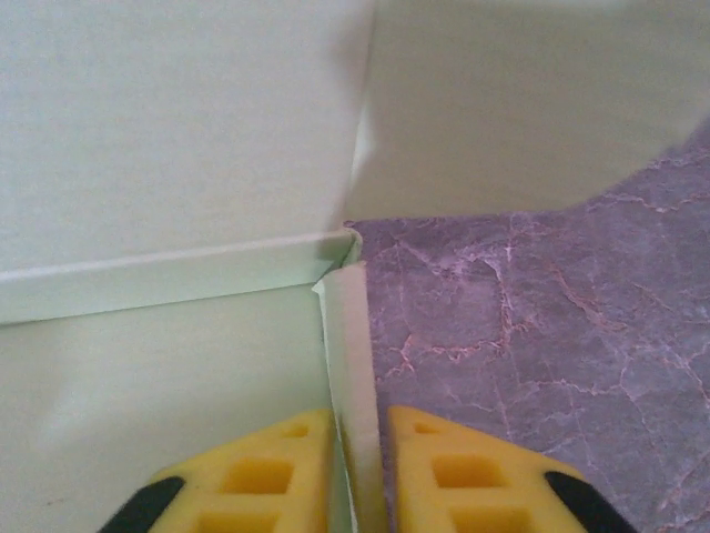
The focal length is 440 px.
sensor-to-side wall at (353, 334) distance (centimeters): 8.2
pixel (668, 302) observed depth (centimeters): 14.1
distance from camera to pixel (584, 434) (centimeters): 12.7
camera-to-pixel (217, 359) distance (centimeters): 10.8
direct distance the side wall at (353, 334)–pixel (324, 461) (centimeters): 2.2
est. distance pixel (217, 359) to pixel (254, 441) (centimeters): 3.8
